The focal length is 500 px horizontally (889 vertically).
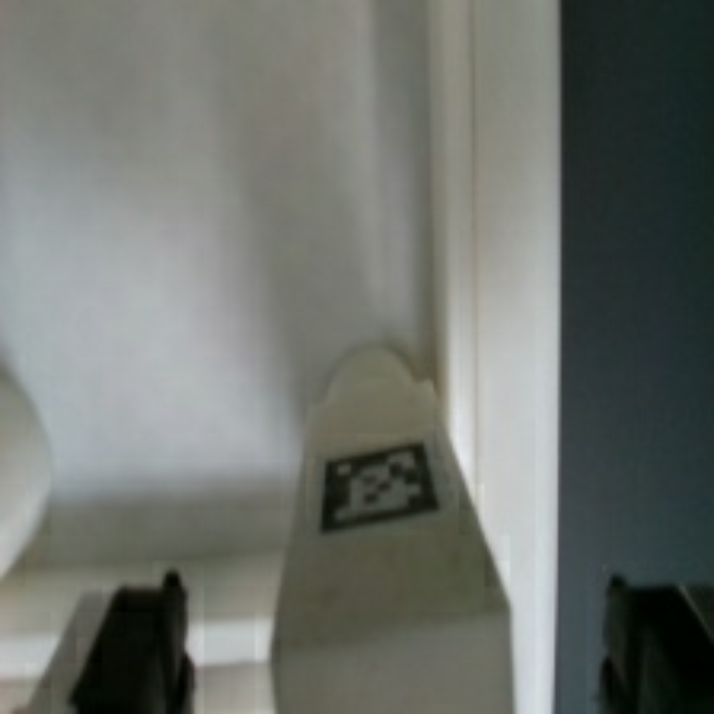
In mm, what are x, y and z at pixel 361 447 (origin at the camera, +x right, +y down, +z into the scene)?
(0, 12, 111)

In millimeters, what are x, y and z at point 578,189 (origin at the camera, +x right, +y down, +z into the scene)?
(65, -27, 151)

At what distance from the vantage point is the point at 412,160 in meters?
0.148

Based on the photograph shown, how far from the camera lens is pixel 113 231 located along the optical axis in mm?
149

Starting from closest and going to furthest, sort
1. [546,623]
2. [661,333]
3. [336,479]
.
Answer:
[336,479], [546,623], [661,333]

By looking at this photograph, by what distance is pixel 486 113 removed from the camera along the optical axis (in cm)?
12.3

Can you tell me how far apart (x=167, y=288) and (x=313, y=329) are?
4.4 centimetres

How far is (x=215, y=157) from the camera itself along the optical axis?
14.7 cm

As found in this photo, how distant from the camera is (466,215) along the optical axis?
125 millimetres

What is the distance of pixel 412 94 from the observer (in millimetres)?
146

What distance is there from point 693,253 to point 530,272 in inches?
2.55

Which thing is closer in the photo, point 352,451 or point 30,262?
point 352,451

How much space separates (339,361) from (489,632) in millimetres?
90

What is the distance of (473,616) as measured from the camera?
0.070 metres

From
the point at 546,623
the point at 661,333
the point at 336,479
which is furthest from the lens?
the point at 661,333

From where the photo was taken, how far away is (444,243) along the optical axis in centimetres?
13.0

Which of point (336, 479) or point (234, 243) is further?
point (234, 243)

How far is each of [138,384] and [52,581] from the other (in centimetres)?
4.6

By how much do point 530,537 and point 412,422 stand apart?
40 mm

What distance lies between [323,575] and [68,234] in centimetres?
11.2

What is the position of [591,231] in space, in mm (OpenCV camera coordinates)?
(69, -20, 152)

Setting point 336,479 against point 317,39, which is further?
point 317,39

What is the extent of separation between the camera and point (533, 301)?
12.7cm
